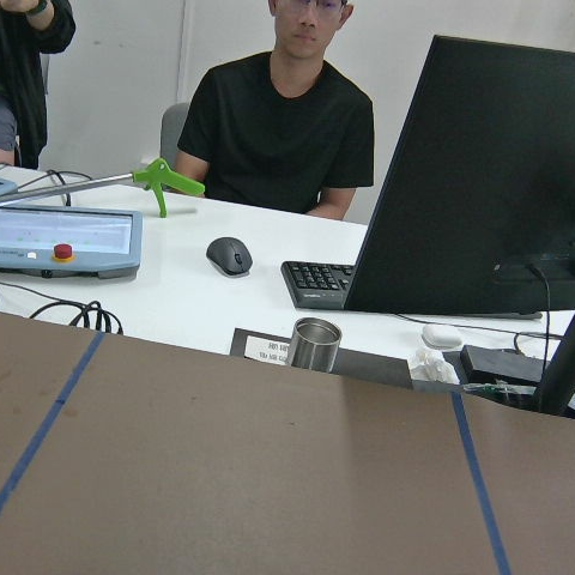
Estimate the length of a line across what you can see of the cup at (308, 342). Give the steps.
Physical span ≈ 5.5 cm
Edges: (292, 339), (338, 349)
Span in the image = √((338 - 292)² + (349 - 339)²) = 47 px
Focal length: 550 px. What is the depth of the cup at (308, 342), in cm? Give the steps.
Distance from the camera = focal length × physical span / span in the image = 550 × 5.5 / 47 = 64.4 cm
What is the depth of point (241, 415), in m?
0.545
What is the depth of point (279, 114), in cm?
136.1
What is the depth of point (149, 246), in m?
1.046
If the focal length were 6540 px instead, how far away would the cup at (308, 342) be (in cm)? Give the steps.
Distance from the camera = focal length × physical span / span in the image = 6540 × 5.5 / 47 = 765.3 cm
